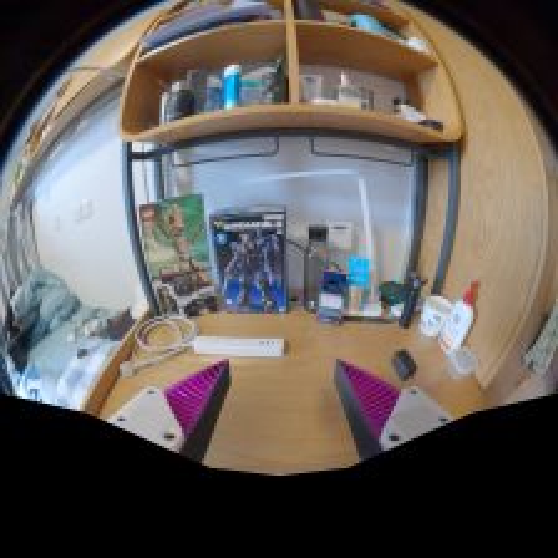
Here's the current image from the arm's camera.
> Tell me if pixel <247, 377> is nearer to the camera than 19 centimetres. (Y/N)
N
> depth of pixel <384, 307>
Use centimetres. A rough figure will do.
65 centimetres
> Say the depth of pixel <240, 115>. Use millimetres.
354 millimetres
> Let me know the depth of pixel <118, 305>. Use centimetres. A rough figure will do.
90 centimetres
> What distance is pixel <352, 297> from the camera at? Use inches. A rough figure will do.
23 inches
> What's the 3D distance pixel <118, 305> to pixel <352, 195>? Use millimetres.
1180 millimetres
